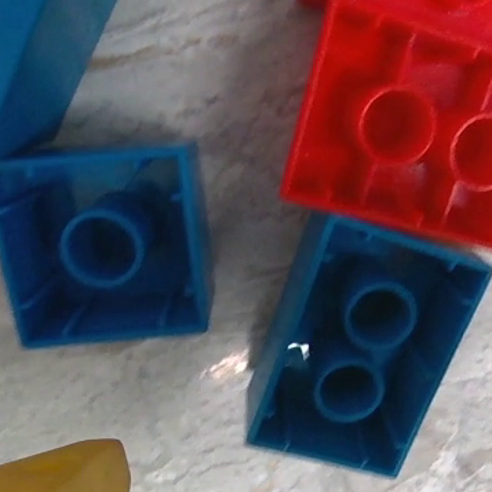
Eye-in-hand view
> From the viewpoint of someone looking out from the camera, is the red brick at (444, 146) on their left or right?
A: right
B: left
A
> Would shoving the red brick at (444, 146) leftward bring it closer to the middle of the picture?
A: yes
B: no
A
> Which half of the photo would you search to find the blue brick at (368, 342), right or left?
A: right
B: left
A
> Would turning the camera to the right make the blue brick at (368, 342) drift toward the edge of the frame?
A: no
B: yes
A
